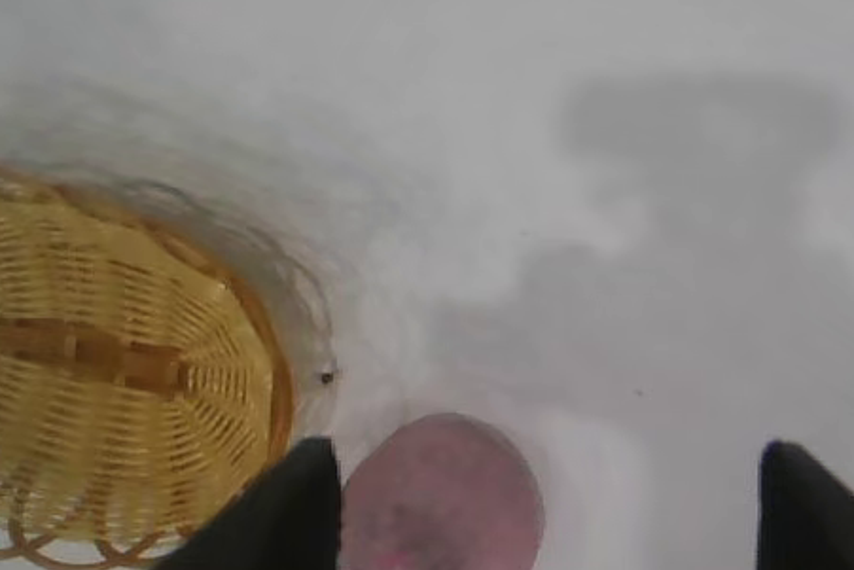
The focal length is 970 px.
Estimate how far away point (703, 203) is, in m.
0.34
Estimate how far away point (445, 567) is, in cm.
28.1
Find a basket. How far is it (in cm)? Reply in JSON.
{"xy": [120, 391], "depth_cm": 34.1}
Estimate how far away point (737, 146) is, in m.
0.33
